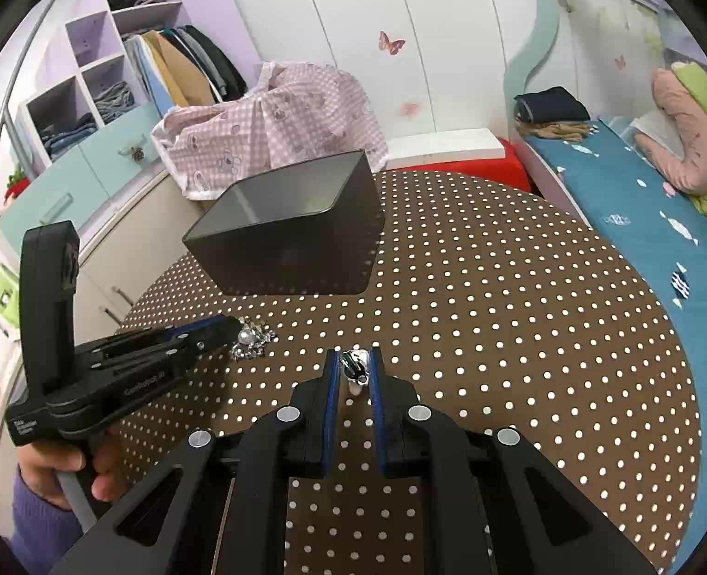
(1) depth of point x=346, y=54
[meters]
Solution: It's roughly 1.009 meters from the lens.
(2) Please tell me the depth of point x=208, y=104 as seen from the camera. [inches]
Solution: About 34.7 inches.
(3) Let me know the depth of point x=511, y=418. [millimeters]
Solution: The camera is 112 millimeters from point x=511, y=418.
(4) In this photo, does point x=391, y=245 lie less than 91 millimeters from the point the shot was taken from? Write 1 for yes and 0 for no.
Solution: 0
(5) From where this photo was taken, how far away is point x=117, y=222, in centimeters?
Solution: It's 62.1 centimeters away.
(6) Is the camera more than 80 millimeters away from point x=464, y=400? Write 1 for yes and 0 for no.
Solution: 1
